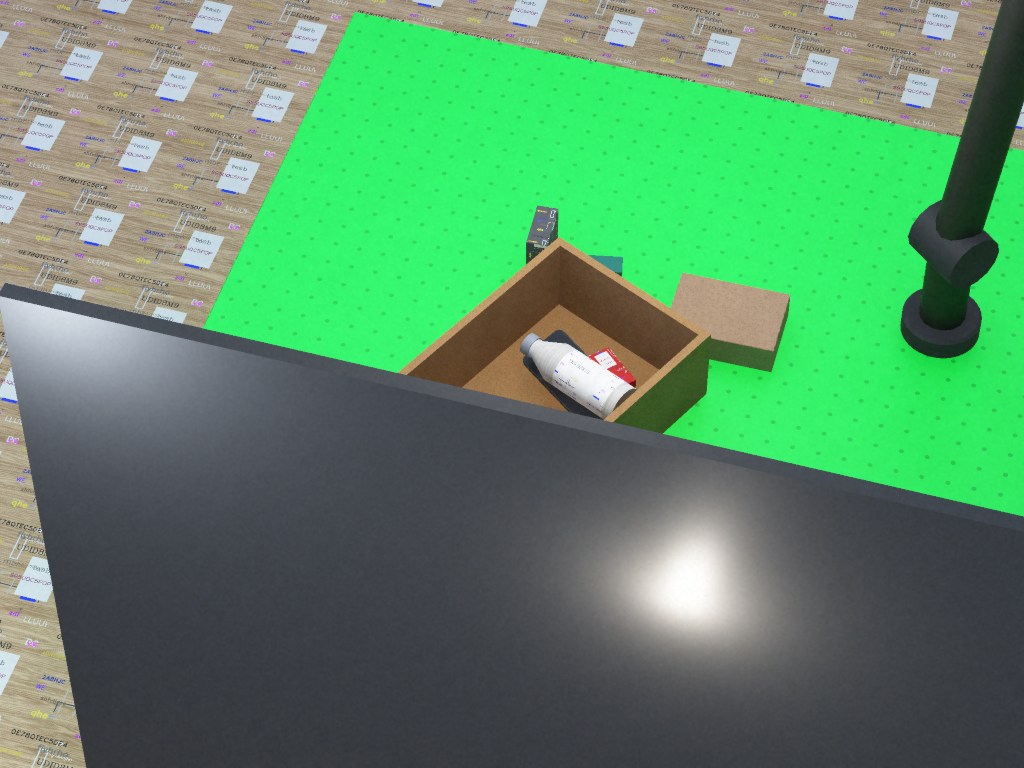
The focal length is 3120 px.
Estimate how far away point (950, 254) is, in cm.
402.4
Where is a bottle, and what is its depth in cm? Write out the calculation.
Pixel: (577, 375)
Opposite edges: (562, 391), (585, 356)
Apparent size = sqrt((585 - 562)^2 + (391 - 356)^2) = 42 px
Physical size ≈ 5.4 cm
Depth = focal length * physical size / apparent size = 3120 * 5.4 / 42 = 401.1 cm
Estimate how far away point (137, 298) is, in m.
5.112
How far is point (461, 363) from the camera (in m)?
4.093
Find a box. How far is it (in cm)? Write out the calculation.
Pixel: (735, 319)
Opposite edges: (676, 311), (782, 333)
Apparent size = sqrt((782 - 676)^2 + (333 - 311)^2) = 108 px
Physical size ≈ 14.4 cm
Depth = focal length * physical size / apparent size = 3120 * 14.4 / 108 = 416.0 cm
